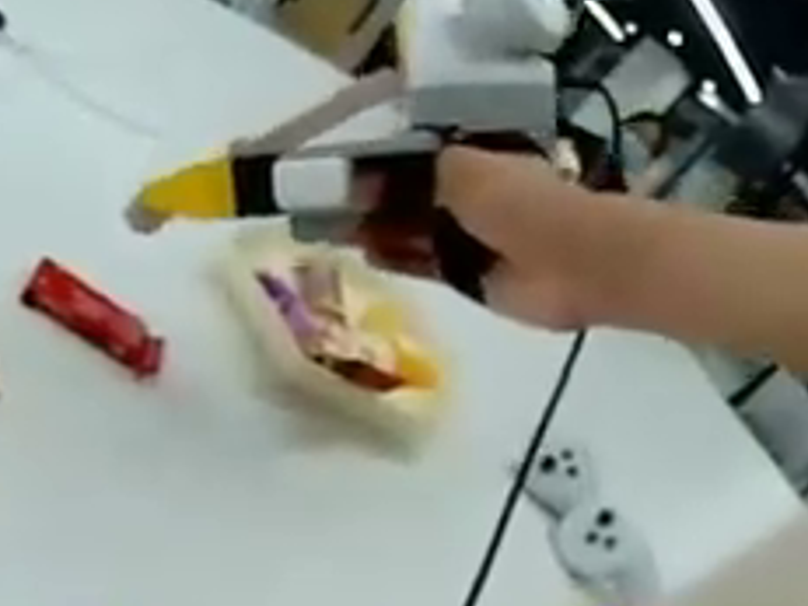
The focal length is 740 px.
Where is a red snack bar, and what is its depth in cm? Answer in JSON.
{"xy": [57, 292], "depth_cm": 37.0}
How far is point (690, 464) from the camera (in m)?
0.979
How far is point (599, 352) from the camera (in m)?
1.080
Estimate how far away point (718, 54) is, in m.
4.933
